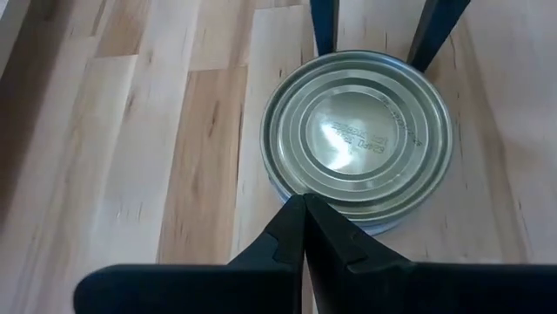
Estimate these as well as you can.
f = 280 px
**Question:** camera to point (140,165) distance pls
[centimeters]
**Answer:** 16.2 cm

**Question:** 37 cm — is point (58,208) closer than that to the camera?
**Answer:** yep

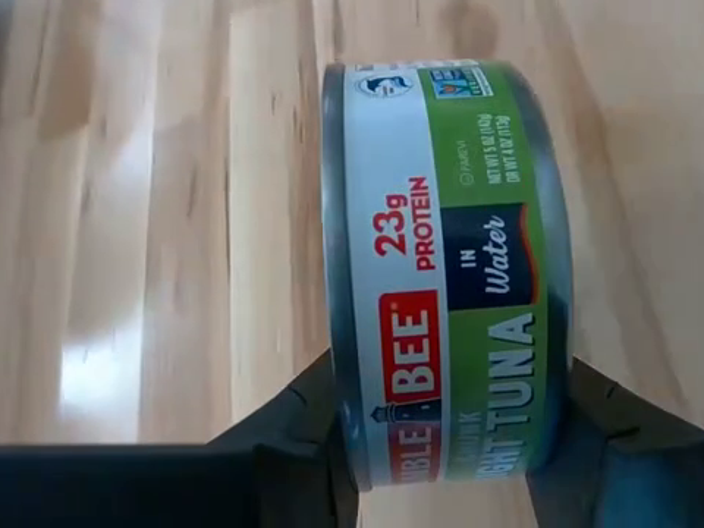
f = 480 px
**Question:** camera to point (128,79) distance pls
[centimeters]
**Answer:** 25.4 cm

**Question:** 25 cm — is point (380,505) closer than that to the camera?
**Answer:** yep

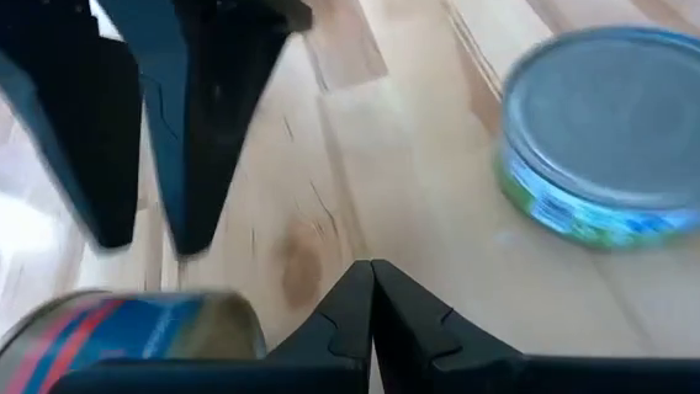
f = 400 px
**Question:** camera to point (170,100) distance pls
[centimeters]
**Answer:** 9.4 cm

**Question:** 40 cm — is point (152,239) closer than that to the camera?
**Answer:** yep

